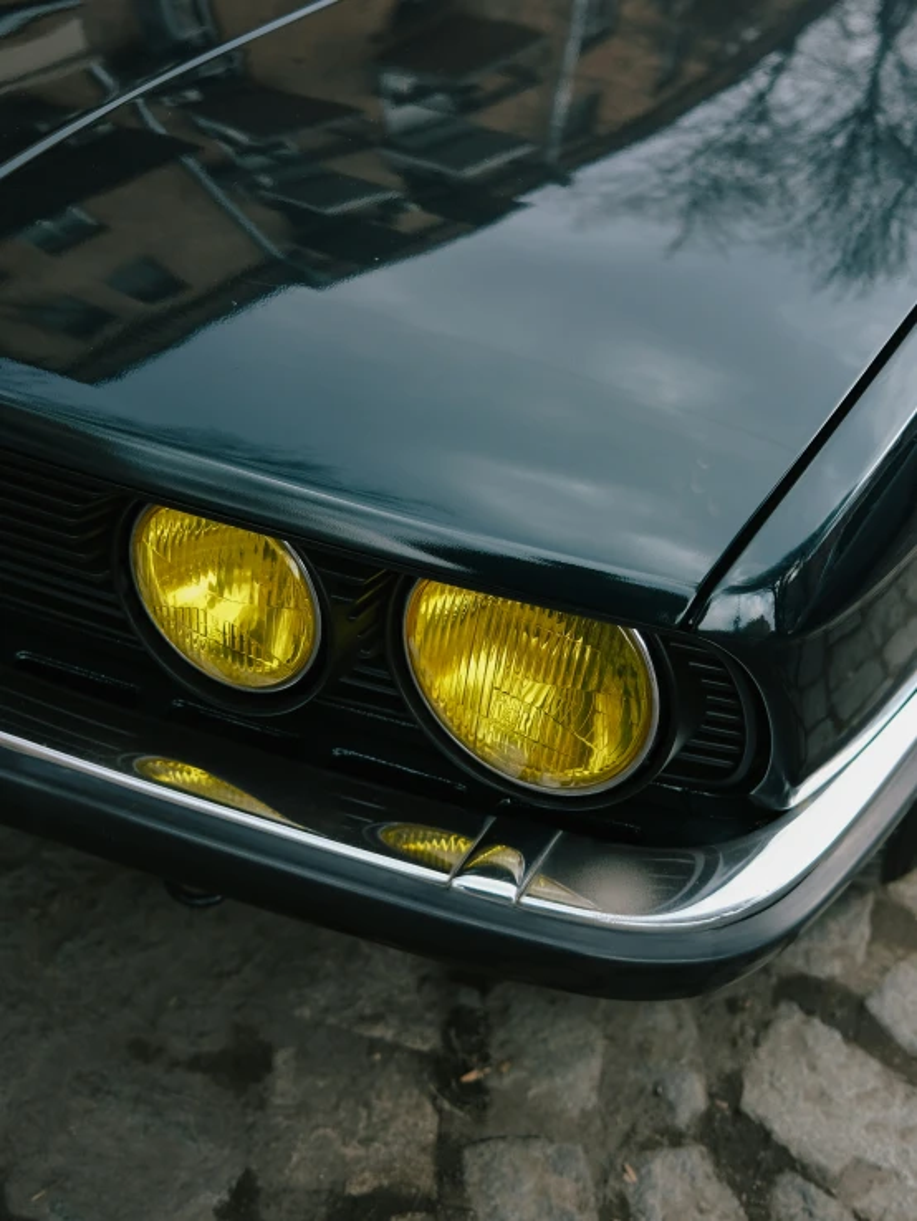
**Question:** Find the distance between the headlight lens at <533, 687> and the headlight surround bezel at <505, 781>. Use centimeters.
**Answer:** 7.5

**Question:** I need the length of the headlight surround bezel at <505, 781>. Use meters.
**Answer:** 0.177

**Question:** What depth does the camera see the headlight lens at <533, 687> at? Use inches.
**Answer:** 48.1

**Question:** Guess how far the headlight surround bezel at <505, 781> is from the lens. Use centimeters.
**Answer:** 126.3

